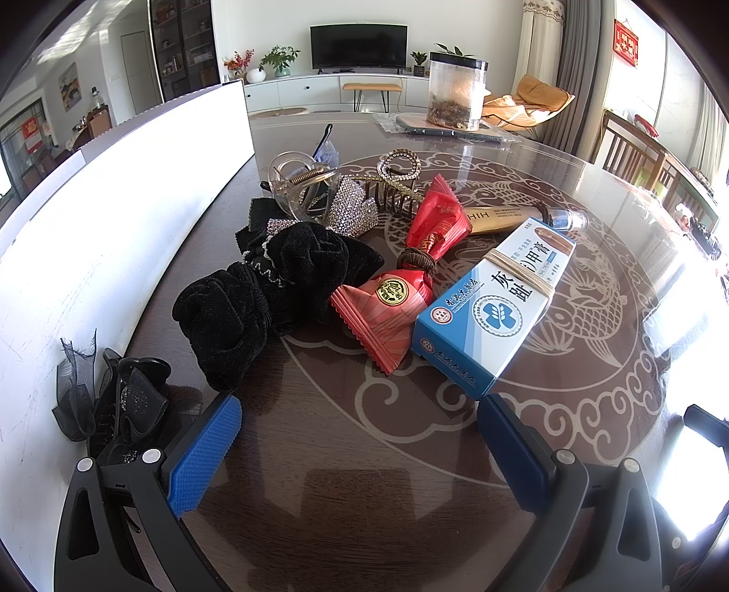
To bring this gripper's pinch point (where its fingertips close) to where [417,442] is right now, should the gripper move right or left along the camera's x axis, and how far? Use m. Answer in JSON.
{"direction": "right", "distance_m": 0.025}

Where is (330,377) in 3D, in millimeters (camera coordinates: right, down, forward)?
(-12, 27, 124)

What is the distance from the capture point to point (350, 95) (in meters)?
1.972

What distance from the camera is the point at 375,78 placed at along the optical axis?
1816mm

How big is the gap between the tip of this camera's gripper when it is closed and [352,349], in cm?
1.9

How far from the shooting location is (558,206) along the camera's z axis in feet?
0.749

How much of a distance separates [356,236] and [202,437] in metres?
0.138

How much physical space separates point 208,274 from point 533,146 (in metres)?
0.527

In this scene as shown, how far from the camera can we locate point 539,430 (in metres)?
0.104

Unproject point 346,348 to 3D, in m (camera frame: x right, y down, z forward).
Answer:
(-0.005, 0.015, 0.133)

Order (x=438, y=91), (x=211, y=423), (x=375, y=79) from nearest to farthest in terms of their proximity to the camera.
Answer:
(x=211, y=423) < (x=438, y=91) < (x=375, y=79)

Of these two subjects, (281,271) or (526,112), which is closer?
(281,271)

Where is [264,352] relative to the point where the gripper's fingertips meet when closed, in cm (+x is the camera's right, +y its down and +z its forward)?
(-4.5, -1.7, 0.1)

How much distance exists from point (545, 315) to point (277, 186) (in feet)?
0.569

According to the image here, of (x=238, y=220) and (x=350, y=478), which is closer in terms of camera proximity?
(x=350, y=478)

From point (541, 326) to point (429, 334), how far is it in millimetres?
84

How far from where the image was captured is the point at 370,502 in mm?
92

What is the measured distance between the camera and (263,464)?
3.94 inches

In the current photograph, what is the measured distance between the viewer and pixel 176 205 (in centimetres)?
16.6

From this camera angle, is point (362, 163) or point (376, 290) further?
point (362, 163)

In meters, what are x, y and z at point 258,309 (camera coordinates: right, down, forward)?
(-0.042, -0.003, 0.114)

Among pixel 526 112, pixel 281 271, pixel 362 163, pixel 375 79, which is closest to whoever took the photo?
pixel 281 271

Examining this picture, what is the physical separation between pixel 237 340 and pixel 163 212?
0.427 feet

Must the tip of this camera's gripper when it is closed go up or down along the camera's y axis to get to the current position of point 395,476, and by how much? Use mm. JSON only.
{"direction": "down", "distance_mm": 29}

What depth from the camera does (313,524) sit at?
86mm

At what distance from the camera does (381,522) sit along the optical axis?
0.286 feet

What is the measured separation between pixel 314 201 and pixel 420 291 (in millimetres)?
79
